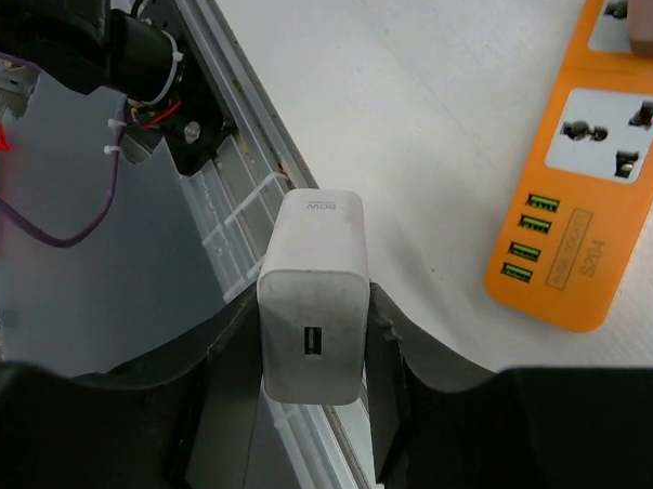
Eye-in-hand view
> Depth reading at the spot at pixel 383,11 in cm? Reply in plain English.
The spot at pixel 383,11 has a depth from the camera of 26.7 centimeters.
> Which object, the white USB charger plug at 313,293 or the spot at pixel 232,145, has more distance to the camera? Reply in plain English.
For the white USB charger plug at 313,293 versus the spot at pixel 232,145, the deeper object is the spot at pixel 232,145.
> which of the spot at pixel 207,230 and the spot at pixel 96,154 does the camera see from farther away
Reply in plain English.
Of the spot at pixel 207,230 and the spot at pixel 96,154, the more distant from the viewpoint is the spot at pixel 96,154.
